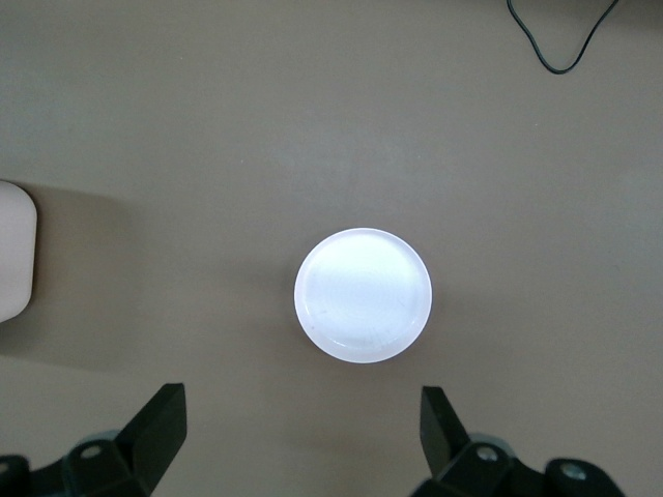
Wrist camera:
- depth of the plate at <363, 285>: 55.2 cm.
- the plate at <363, 285> physical width: 18.4 cm.
